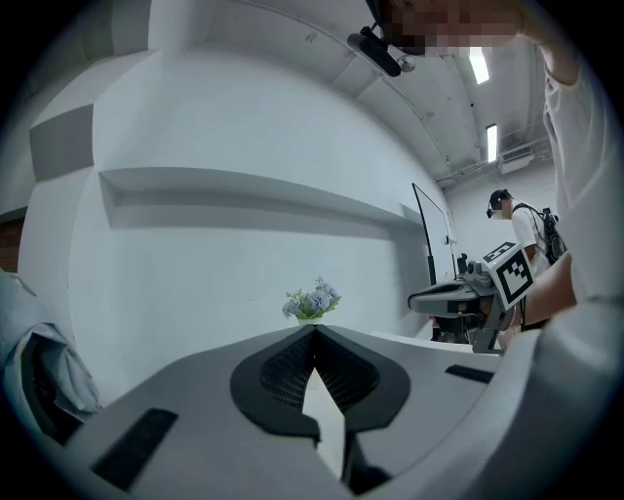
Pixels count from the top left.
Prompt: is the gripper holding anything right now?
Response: no, the black jaws don't seem to be holding anything.

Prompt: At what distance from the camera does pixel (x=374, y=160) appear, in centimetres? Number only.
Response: 105.3

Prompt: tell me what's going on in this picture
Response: a gripper with black ribbed jaws points toward some bluish-purple flowers by a white wall, while a person in white leans in close and another person wearing a headset and a backpack stands in the background.

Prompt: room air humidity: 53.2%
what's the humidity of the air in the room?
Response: the room's air humidity is 53.2%.

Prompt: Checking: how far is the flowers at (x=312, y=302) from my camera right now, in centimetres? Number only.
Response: 38.4

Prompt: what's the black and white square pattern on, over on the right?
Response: it's on a white block attached to the grey handheld device.

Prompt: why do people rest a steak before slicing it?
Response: resting it helps the meat hold on to its juices when you cut it.

